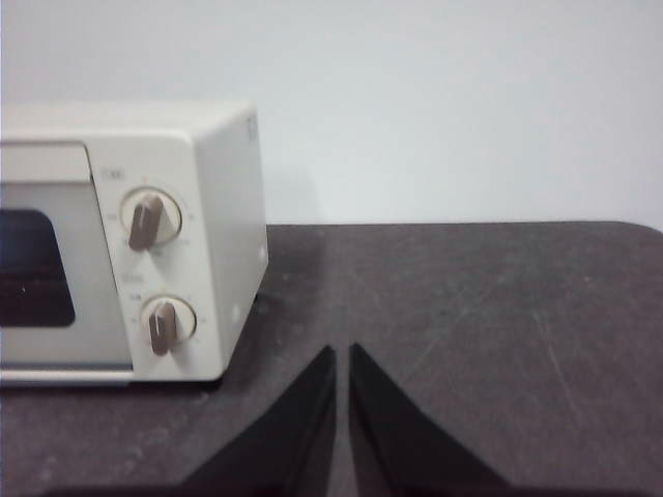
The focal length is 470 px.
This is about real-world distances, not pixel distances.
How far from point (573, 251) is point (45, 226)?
0.62 meters

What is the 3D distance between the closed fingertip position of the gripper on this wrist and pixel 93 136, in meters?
0.23

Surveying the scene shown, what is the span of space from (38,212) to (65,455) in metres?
0.16

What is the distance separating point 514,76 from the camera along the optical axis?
0.66 metres

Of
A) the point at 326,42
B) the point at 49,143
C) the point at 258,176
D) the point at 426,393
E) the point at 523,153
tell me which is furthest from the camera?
the point at 523,153

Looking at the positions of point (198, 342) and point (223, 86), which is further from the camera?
point (223, 86)

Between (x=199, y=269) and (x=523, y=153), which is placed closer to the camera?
(x=199, y=269)

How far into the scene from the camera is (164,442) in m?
0.32

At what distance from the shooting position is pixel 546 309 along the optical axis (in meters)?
0.50

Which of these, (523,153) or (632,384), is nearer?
(632,384)

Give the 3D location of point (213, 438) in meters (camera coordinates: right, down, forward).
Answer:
(-0.087, 0.133, 0.324)

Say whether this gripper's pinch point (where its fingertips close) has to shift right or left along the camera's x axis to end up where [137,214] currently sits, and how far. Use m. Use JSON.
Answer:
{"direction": "left", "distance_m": 0.119}

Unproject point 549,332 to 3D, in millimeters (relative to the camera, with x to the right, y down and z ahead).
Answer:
(203, 83, 454)

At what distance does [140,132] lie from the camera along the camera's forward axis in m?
0.28

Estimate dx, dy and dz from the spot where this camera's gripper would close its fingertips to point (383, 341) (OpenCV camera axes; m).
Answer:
(0.040, 0.059, 0.315)

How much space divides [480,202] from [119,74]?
1.846 feet

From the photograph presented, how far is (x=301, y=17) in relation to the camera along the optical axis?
630 millimetres

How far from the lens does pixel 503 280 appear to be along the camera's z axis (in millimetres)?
561

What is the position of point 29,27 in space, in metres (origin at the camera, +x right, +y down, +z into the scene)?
(-0.420, -0.298, 0.629)

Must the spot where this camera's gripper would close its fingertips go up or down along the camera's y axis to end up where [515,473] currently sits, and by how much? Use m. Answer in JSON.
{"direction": "down", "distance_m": 0.115}

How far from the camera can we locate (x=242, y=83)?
0.66 metres

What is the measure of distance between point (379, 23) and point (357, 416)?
0.64m

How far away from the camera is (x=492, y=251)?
2.121 feet

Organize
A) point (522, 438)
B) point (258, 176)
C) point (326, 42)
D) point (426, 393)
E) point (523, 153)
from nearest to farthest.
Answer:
1. point (522, 438)
2. point (426, 393)
3. point (258, 176)
4. point (326, 42)
5. point (523, 153)

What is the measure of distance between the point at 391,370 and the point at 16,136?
0.31m

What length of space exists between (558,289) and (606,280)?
0.237 feet

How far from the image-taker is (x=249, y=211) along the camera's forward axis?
0.42 metres
